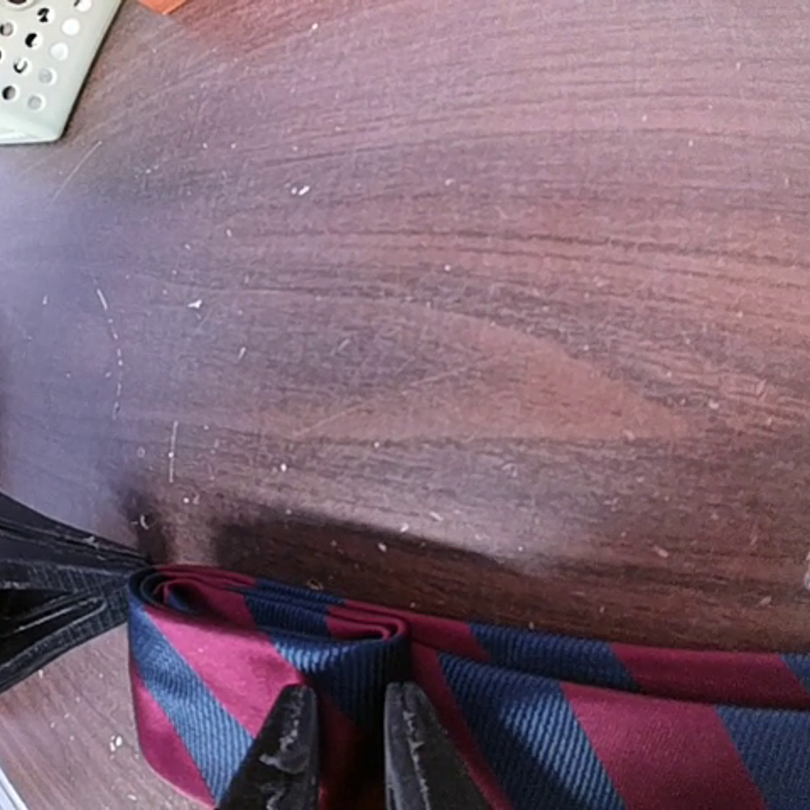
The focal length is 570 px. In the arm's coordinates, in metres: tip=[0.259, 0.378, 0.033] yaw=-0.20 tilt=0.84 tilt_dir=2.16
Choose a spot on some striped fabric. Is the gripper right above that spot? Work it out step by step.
Striped fabric: at (557, 721)
Where the gripper would land: (350, 709)
Gap right in the image: about 0.034 m
Gap up in the image: about 0.000 m
Image right, in the arm's axes = (cos(yaw), sin(yaw)) = (cos(-0.20), sin(-0.20)) = (0.980, -0.199)
Image up, in the arm's axes = (-sin(yaw), cos(yaw)) = (0.199, 0.980)
Move = gap right * image right + gap up * image up = 0.034 * (0.980, -0.199) + 0.000 * (0.199, 0.980) = (0.033, -0.007) m
Goal = tip + move = (0.259, 0.378) + (0.033, -0.007) = (0.292, 0.371) m
Length of the move = sqrt(0.033^2 + (-0.007)^2) = 0.034 m
Lined up (within 0.02 m)? 0.034 >= 0.02, so no
